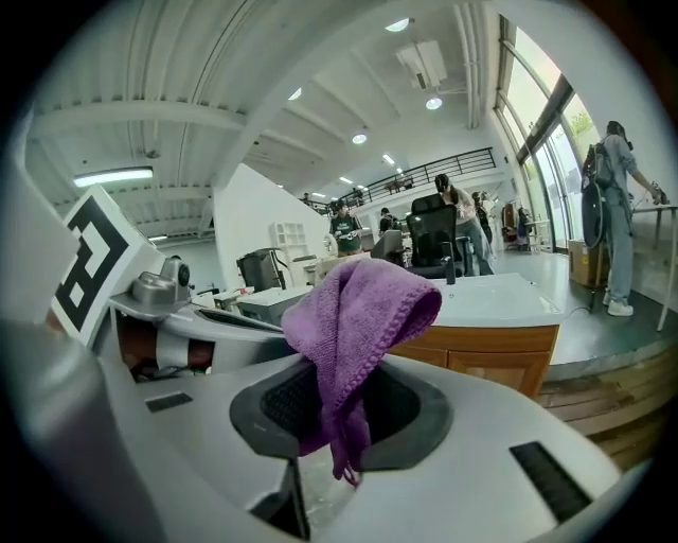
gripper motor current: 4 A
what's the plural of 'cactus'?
Cacti or cactuses
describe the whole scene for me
A gripper is holding a purple cloth in a bright, white-walled workspace seen through a fisheye lens. Behind it are desks, black office chairs and several people. There are tall windows on the right and an upper level with a railing at the back.
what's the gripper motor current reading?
4 A
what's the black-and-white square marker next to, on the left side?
It's next to a grey, rounded piece of hardware.
How much distance separates the camera from the spot at (x=241, y=267), in metres? Answer in JSON.
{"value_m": 2.65}
Identify the one closer to the camera: the spot at (x=391, y=381) or the spot at (x=218, y=202). Answer in JSON.
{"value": "spot at (x=391, y=381)"}
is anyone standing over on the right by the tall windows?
Yes, someone is standing there near the windows.
Which of the spot at (x=396, y=372) or the spot at (x=264, y=249) is the shorter distance from the camera? Answer in JSON.
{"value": "spot at (x=396, y=372)"}
Need the camera-distance difference: the spot at (x=407, y=130) minus the cloth at (x=354, y=318). Use metres. Answer in JSON.
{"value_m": 4.22}
